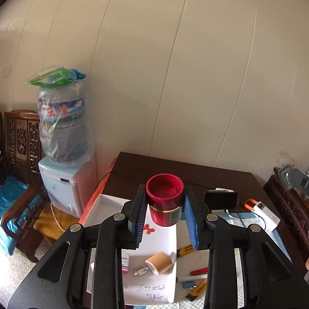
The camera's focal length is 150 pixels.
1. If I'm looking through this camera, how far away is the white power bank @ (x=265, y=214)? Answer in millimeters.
445 mm.
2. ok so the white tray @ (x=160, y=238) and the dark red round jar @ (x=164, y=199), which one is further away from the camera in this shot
The white tray.
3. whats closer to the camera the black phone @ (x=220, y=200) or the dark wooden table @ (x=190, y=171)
The black phone.
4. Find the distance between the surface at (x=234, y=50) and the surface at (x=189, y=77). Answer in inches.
11.6 in.
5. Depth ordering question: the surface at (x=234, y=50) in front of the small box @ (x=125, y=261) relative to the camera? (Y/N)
N.
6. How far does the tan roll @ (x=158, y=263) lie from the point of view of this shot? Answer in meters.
0.269 m.
